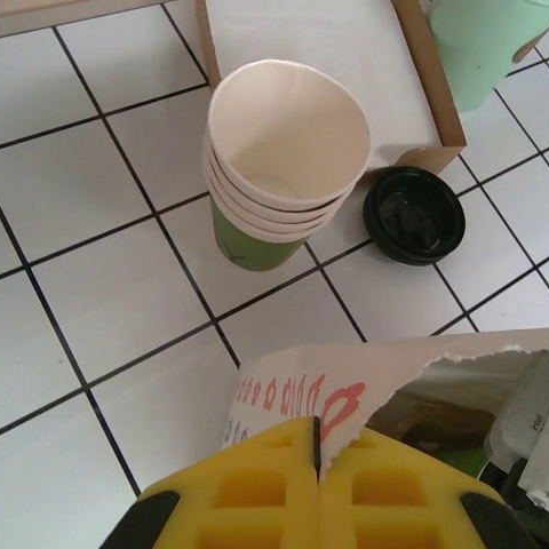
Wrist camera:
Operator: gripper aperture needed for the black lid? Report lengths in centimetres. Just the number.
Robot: 9.0
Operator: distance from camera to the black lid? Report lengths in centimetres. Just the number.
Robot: 40.9
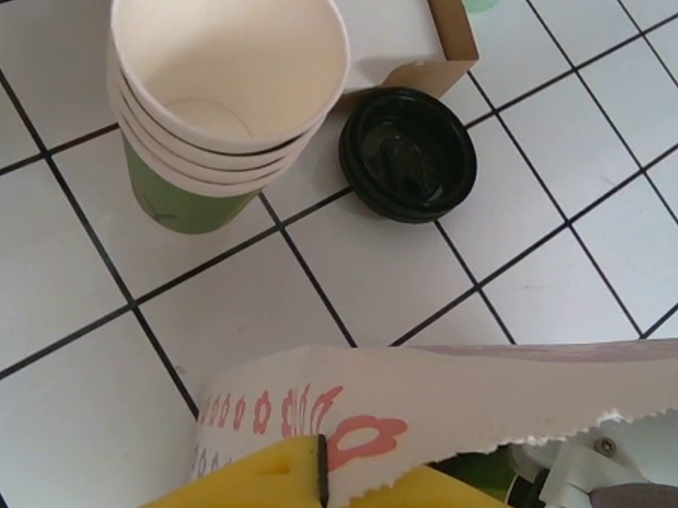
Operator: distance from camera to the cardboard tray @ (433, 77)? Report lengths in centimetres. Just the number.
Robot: 39.1
